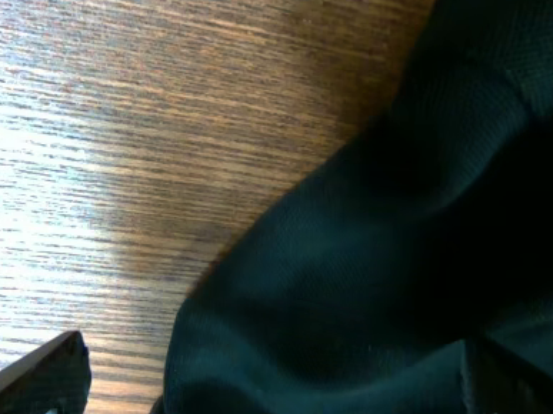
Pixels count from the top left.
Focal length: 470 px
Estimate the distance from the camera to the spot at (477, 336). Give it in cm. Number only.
9.0
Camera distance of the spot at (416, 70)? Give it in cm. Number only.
8.5
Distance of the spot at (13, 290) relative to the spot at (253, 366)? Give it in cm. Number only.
6.0
